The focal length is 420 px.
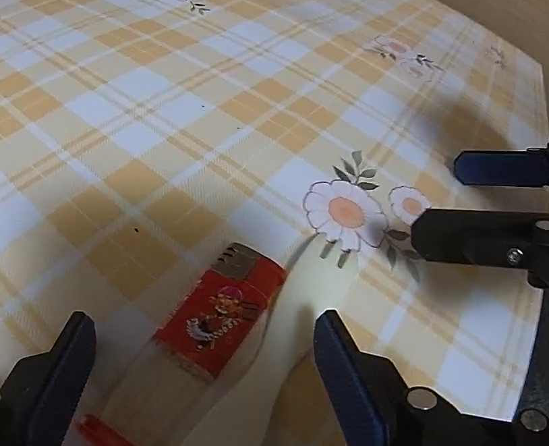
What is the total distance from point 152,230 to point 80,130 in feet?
0.221

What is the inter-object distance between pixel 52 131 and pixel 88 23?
0.399ft

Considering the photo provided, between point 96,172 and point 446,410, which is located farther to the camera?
point 96,172

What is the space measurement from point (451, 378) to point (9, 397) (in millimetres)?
147

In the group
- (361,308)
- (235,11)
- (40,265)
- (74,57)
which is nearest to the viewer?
(40,265)

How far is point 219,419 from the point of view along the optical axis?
11.1 cm

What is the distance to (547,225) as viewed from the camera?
107 millimetres

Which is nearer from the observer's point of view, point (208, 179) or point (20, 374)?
point (20, 374)

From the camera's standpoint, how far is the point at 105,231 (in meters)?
0.146

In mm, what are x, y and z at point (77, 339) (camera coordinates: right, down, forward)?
(-49, 30, 95)

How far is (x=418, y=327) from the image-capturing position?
0.155 meters

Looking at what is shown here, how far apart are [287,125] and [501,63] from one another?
0.338 m

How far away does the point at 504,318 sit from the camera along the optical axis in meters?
0.169

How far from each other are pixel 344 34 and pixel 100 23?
187mm

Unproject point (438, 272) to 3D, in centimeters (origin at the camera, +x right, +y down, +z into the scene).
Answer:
(7.4, 2.2, 17.5)

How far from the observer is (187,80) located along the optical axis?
8.59 inches

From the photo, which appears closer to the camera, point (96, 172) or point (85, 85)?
point (96, 172)

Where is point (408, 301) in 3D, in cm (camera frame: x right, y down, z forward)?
(5.5, 3.2, 16.1)

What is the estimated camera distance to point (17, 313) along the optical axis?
11.6cm

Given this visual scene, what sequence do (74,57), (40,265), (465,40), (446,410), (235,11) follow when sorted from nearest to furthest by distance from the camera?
(446,410) < (40,265) < (74,57) < (235,11) < (465,40)

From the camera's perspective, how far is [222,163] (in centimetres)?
18.2

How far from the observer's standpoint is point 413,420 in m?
0.071

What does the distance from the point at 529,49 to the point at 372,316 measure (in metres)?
0.589
